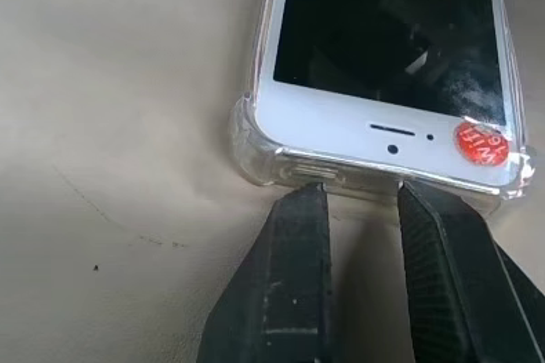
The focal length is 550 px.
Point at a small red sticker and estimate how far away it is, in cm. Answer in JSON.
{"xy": [482, 141], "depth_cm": 10.7}
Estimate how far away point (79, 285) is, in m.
0.088
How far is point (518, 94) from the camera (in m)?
0.115
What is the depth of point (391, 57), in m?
0.114
